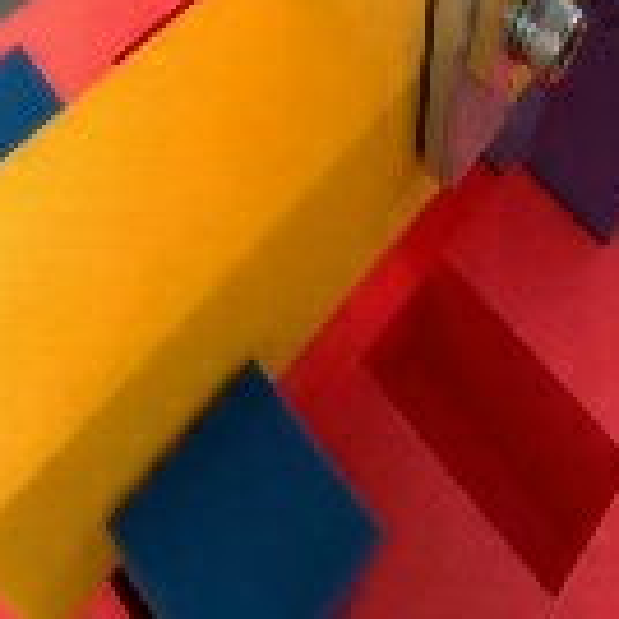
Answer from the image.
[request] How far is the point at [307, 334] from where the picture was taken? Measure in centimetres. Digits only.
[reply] 13.8
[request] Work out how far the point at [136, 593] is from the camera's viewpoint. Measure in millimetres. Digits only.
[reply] 179
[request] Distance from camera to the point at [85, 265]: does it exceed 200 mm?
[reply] No
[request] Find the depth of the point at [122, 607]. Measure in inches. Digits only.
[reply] 6.7
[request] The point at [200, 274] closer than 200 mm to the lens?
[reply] Yes
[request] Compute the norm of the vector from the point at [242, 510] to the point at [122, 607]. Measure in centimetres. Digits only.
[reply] 7.0
